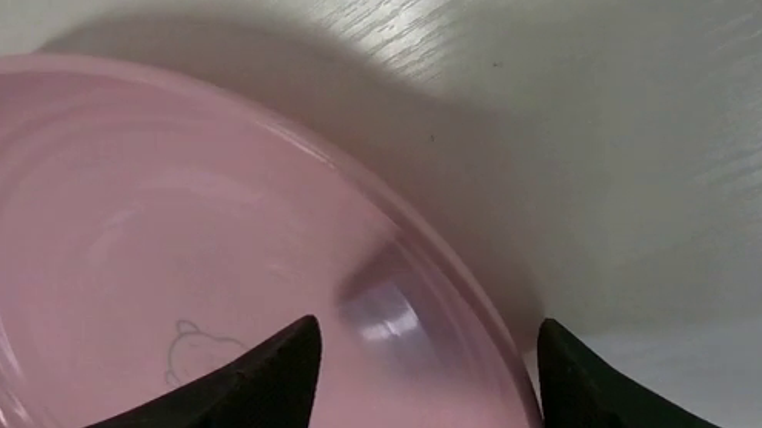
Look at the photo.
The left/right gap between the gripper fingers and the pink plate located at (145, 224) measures 3.0 inches left.
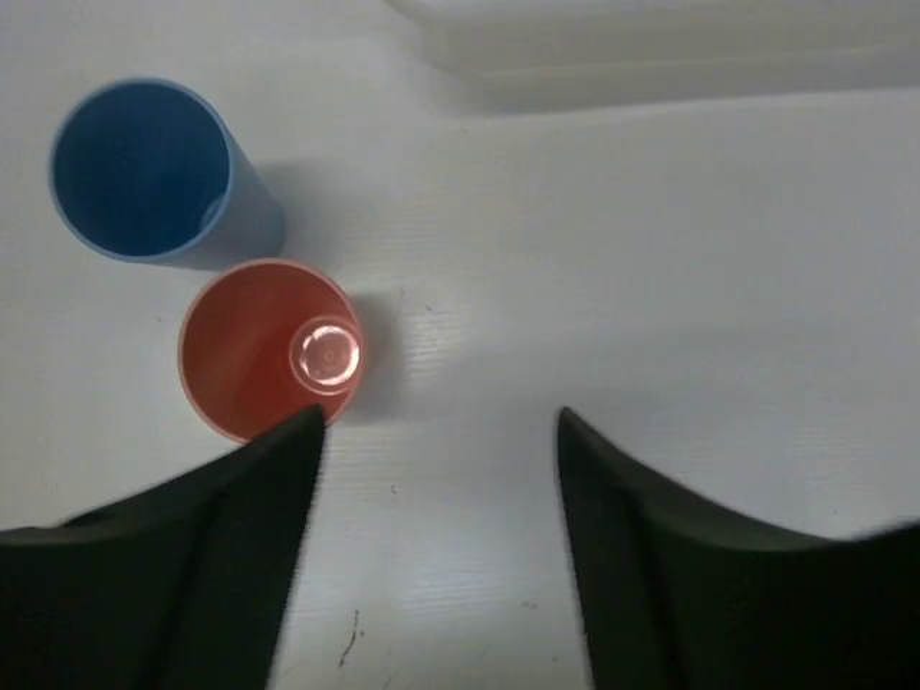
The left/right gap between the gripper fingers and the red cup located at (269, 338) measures 4.3 inches left.
